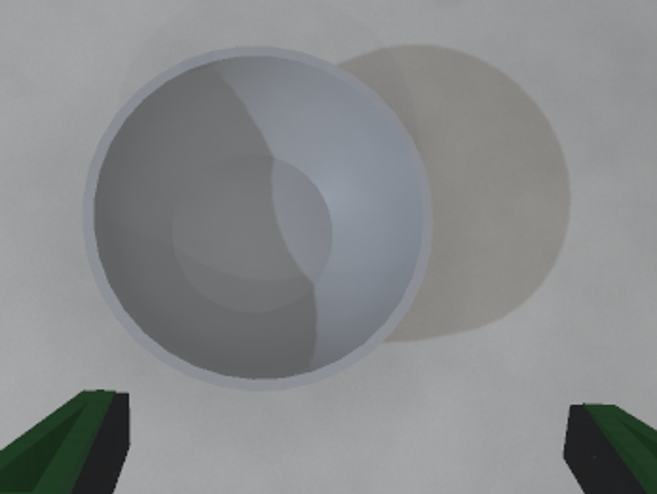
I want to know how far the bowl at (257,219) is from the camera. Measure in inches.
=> 9.5 inches
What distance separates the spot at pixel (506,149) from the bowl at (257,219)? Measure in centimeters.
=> 9.0 centimeters
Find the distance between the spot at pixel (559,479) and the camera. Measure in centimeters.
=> 24.9 centimeters
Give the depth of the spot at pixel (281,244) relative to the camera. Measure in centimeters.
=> 24.2 centimeters
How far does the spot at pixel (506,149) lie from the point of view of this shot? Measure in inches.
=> 10.4 inches
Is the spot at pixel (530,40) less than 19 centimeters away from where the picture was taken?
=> Nope
